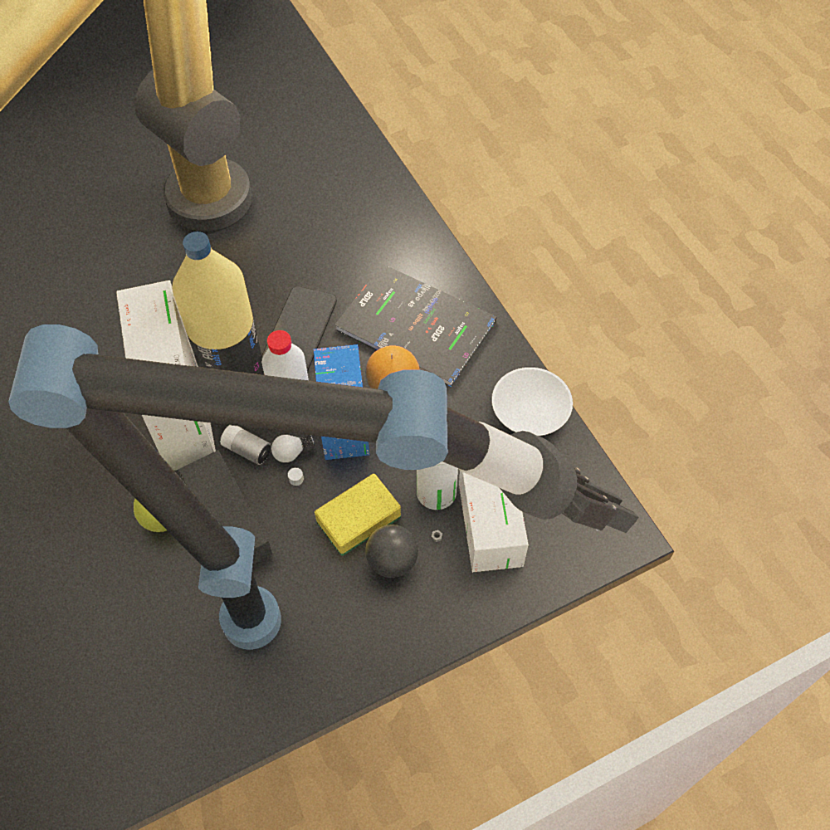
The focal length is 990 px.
Who's farther from the camera here, the surface at (x=293, y=301) or the box at pixel (x=491, y=526)?
The surface at (x=293, y=301)
Looking at this photo, what's the depth of the bottle at pixel (x=216, y=310)?
Roughly 1.20 m
Relative to the camera, is the surface at (x=31, y=8) farther off than the phone at pixel (x=305, y=319)?
No
How far into the scene is the battery at pixel (x=246, y=444), counting from the camera?
Roughly 1.34 m
